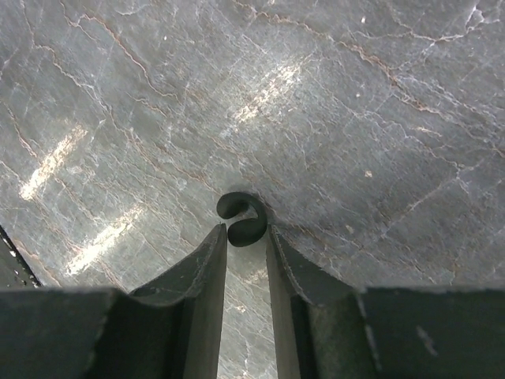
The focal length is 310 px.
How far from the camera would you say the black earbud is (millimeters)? 150 mm
